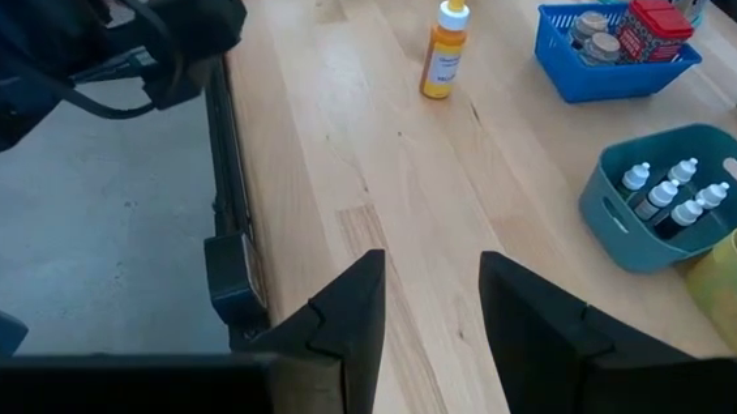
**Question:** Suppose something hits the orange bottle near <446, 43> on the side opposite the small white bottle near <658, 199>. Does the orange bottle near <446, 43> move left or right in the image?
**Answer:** right

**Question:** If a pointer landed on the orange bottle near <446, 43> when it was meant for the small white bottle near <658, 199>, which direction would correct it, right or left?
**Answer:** right

